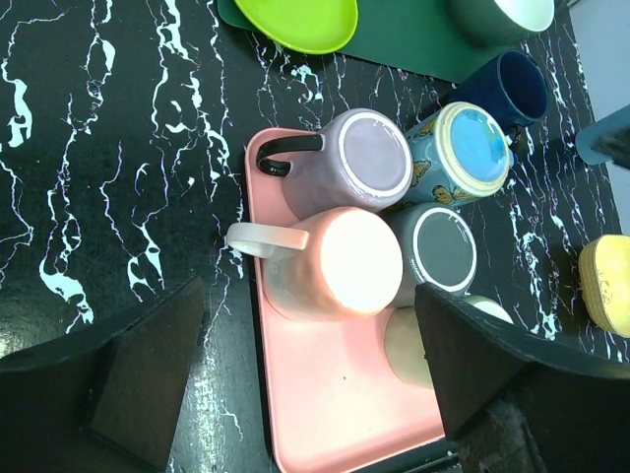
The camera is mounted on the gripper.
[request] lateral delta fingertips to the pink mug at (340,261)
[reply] The left/right gap between the gripper fingers and the pink mug at (340,261) measures 1.8 centimetres right.
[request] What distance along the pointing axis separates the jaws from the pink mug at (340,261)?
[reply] For the fingertips to be even with the pink mug at (340,261), the arm must advance 7.7 centimetres.
